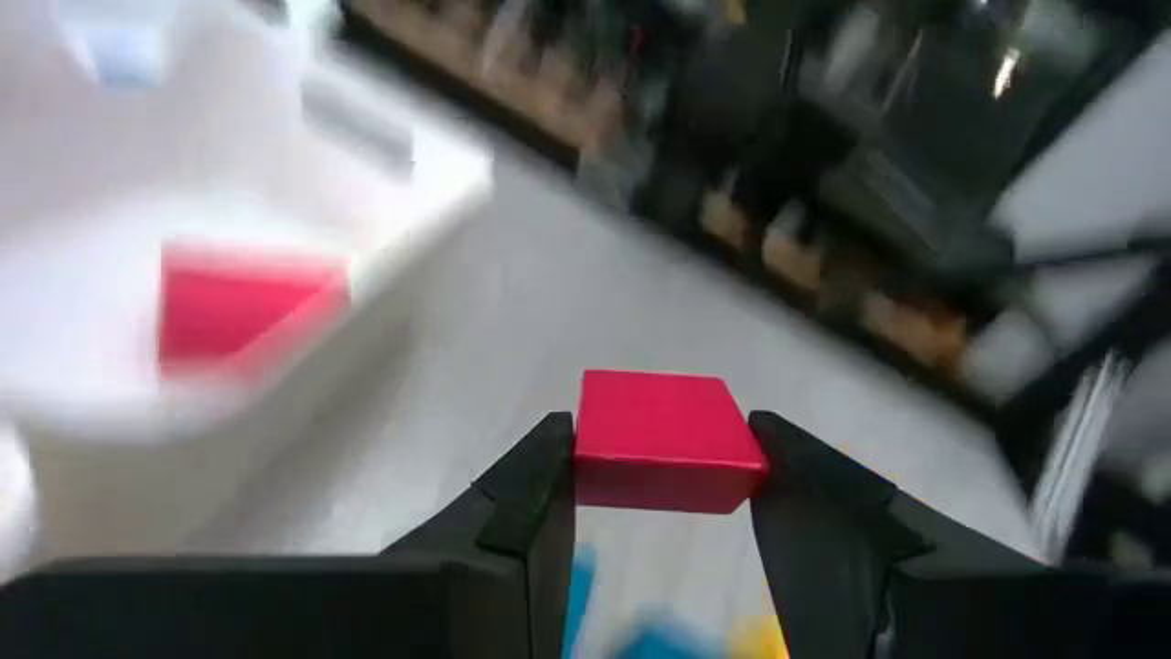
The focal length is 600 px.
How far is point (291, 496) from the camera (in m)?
0.198
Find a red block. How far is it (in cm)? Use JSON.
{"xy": [666, 440], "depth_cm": 9.5}
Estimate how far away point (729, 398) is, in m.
0.109
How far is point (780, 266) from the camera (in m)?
0.519
